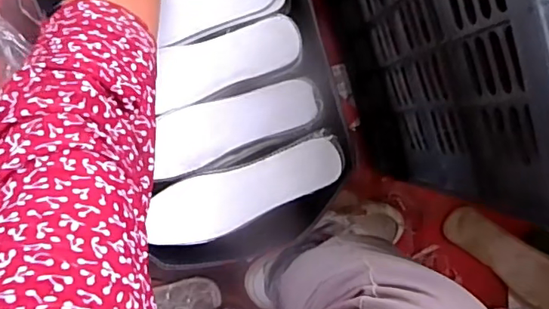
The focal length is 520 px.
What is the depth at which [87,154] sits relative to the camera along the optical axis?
27.9 centimetres

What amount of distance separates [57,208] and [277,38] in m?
0.39

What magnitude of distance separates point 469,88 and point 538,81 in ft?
0.36

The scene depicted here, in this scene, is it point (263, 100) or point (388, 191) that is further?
point (388, 191)

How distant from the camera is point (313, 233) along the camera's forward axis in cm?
72.6

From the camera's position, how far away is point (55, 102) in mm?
292

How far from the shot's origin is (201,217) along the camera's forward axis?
0.58 meters

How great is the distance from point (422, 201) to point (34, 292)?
0.65 m

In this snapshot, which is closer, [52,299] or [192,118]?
[52,299]

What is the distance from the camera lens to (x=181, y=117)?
58.4 cm

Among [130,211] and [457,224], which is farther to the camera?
[457,224]

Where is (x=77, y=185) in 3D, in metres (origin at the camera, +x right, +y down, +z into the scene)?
(-0.102, 0.016, 0.260)

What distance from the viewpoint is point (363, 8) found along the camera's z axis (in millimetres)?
610

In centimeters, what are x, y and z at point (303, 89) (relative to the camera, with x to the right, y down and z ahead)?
(3.1, -7.2, 59.1)

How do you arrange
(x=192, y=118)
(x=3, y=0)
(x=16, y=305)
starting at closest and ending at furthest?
(x=16, y=305) → (x=192, y=118) → (x=3, y=0)

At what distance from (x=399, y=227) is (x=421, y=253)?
68 mm

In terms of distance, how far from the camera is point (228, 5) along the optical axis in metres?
0.60

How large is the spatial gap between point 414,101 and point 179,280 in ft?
1.39

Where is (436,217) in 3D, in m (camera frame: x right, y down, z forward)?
(0.240, 0.096, 0.782)

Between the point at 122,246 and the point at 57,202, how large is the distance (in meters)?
0.04

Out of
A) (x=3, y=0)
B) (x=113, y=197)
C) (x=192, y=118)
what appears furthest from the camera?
(x=3, y=0)

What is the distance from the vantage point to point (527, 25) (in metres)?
0.31

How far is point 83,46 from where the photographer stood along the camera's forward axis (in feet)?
1.08
